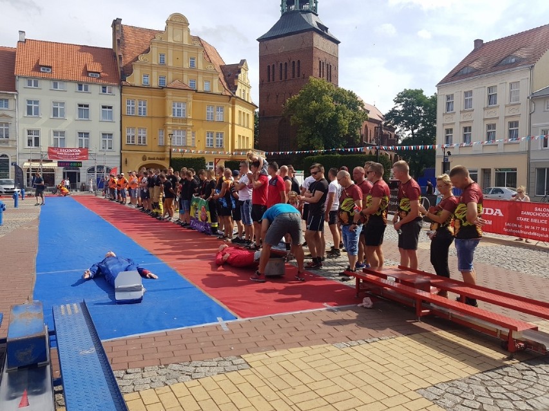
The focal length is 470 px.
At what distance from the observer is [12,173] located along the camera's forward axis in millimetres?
45250

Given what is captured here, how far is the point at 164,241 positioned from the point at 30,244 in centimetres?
322

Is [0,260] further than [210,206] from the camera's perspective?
No

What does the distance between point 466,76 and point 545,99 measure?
8555 millimetres

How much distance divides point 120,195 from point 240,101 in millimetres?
31770

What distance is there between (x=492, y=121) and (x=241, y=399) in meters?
43.3

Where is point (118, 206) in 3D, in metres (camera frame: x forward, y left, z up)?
(24.36, 8.12, -0.07)

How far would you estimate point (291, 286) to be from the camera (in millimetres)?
7266

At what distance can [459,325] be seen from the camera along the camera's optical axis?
5539mm

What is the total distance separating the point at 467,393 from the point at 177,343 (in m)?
2.75

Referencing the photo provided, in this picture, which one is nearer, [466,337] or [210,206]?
[466,337]

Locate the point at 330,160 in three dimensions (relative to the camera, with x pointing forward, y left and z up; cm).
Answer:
(5094, -608, 492)

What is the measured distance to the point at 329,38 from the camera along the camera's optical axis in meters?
72.1

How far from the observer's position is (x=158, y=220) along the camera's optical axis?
17391 mm

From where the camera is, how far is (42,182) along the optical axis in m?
26.8

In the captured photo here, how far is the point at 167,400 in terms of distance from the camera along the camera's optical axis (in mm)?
3600

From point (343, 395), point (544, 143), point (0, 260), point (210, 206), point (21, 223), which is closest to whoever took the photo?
point (343, 395)

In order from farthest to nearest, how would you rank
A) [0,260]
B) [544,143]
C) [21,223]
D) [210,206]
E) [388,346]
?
[544,143] → [21,223] → [210,206] → [0,260] → [388,346]

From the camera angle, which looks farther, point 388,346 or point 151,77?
point 151,77

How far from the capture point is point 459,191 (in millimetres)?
23562

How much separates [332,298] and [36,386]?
4.31m

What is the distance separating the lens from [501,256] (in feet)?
36.5

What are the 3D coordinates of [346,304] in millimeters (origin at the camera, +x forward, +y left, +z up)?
(6348, -985, -1349)
